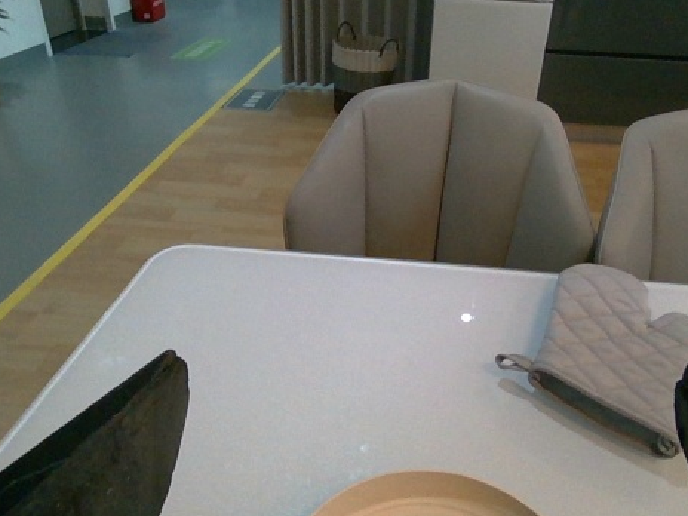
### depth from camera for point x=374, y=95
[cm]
88.4

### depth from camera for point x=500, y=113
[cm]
86.2

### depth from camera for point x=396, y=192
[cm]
90.7

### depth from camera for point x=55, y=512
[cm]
6.8

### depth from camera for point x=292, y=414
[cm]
56.2

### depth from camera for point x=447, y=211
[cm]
91.7

